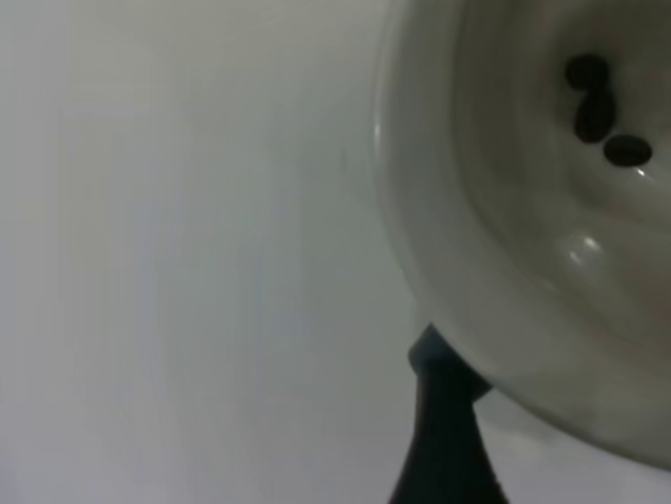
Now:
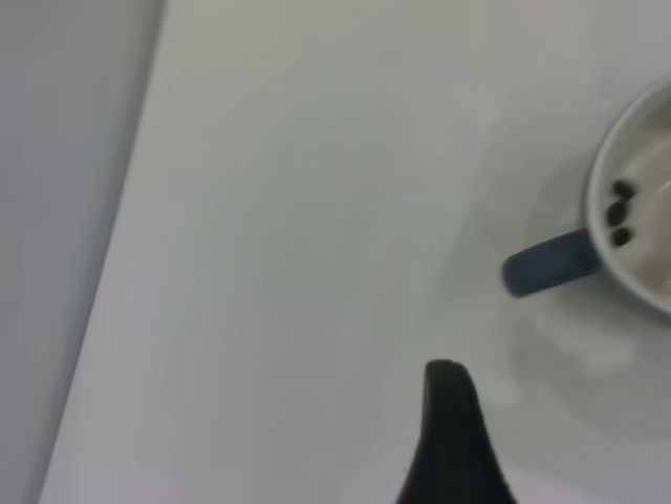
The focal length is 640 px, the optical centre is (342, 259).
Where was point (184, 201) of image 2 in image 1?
out of view
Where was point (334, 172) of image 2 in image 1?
out of view
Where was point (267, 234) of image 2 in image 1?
out of view
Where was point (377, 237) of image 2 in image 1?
out of view
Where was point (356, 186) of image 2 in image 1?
out of view
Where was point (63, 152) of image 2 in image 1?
out of view
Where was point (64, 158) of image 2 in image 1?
out of view
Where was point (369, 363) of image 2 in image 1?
[248, 17]
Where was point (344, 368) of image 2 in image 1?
[216, 46]
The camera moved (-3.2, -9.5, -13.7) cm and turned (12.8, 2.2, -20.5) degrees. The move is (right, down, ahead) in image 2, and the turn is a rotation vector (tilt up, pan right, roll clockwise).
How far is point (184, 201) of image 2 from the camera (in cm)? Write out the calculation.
In image 1: out of view, so can't triangulate
Depth by eye ≈ 41.4 cm
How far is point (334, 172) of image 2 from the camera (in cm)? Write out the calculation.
In image 1: out of view, so can't triangulate
Depth by eye ≈ 37.0 cm
